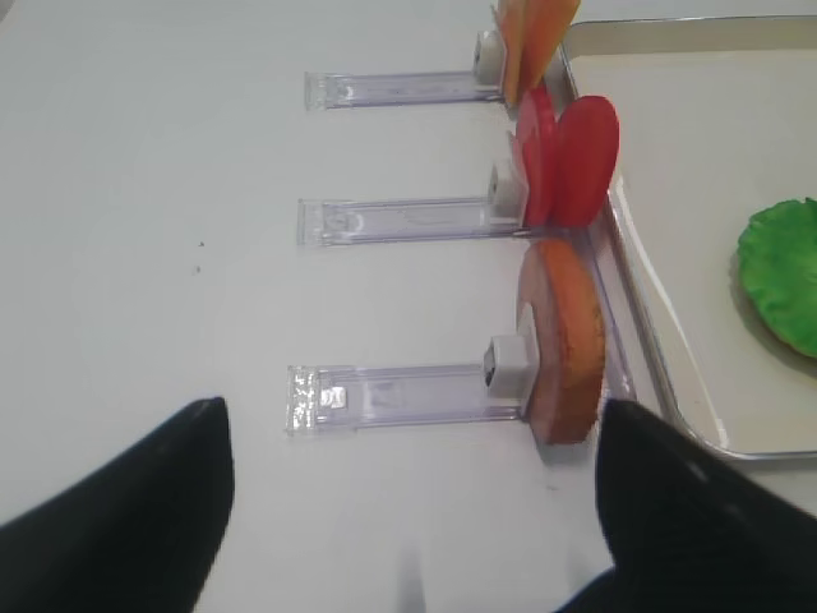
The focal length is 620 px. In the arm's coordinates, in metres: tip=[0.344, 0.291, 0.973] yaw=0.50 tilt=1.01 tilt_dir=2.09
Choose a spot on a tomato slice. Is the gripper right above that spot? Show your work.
Tomato slice: pixel (589, 124)
Going straight down, the gripper lands at: (427, 606)
Error right in the image ≈ 0.099 m
Error up in the image ≈ 0.234 m
Image right, in the arm's axes = (cos(yaw), sin(yaw)) = (cos(0.50), sin(0.50)) = (0.878, 0.479)
Image up, in the arm's axes = (-sin(yaw), cos(yaw)) = (-0.479, 0.878)
Move = error right * image right + error up * image up = 0.099 * (0.878, 0.479) + 0.234 * (-0.479, 0.878) = (-0.025, 0.253) m
Target = tip + move = (0.344, 0.291) + (-0.025, 0.253) = (0.319, 0.544) m
Length of the move = sqrt((-0.025)^2 + 0.253^2) = 0.254 m
Lined up (within 0.02 m)? 0.254 >= 0.02, so no
